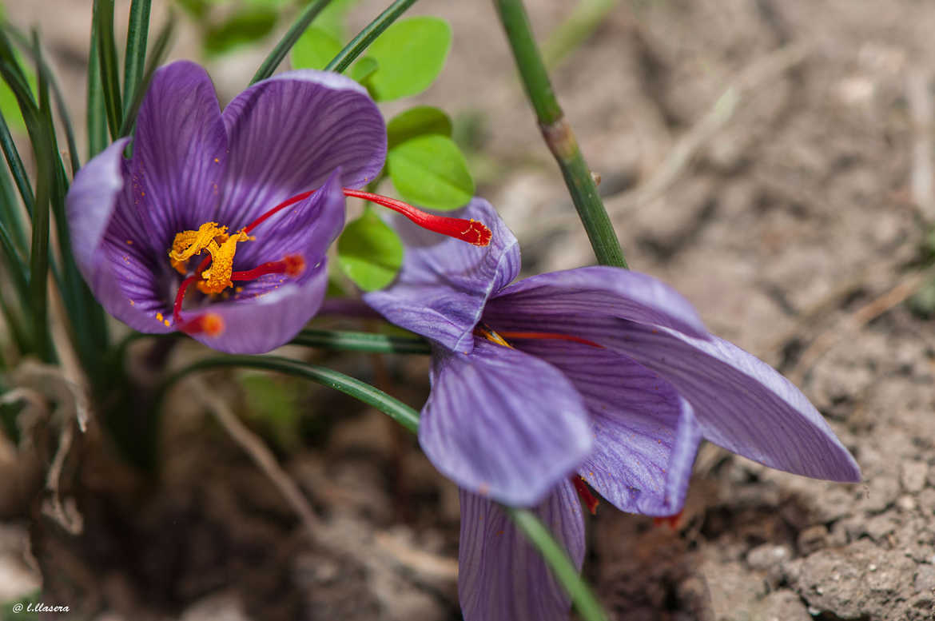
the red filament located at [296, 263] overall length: 3.2 cm
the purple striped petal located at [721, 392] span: 3.9 cm
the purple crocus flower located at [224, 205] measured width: 3.5 cm
